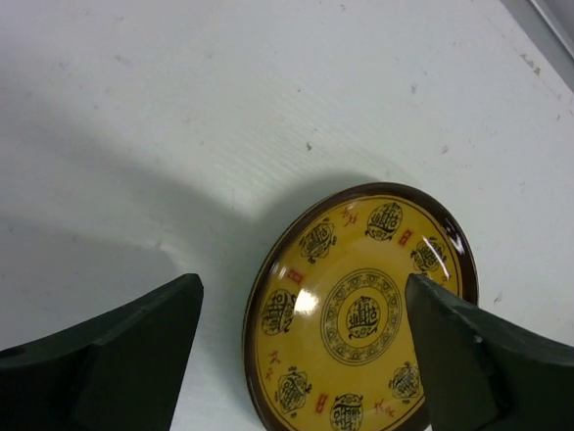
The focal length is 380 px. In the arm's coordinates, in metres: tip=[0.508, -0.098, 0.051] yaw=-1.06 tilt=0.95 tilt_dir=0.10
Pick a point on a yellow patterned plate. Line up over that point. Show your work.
Yellow patterned plate: pixel (334, 377)
Spot straight below the gripper: (274, 274)
Error right in the picture ≈ 0.036 m
Error up in the picture ≈ -0.058 m
Picture right, in the arm's axes = (cos(yaw), sin(yaw)) = (cos(-1.06), sin(-1.06)) = (0.489, -0.872)
Picture up, in the arm's axes = (-sin(yaw), cos(yaw)) = (0.872, 0.489)
Move = error right * picture right + error up * picture up = 0.036 * (0.489, -0.872) + (-0.058) * (0.872, 0.489) = (-0.033, -0.060) m
Goal = tip + move = (0.508, -0.098) + (-0.033, -0.060) = (0.475, -0.158) m
Length of the move = sqrt((-0.033)^2 + (-0.060)^2) = 0.068 m
Lined up before moving (within 0.02 m)? 0.068 >= 0.02, so no
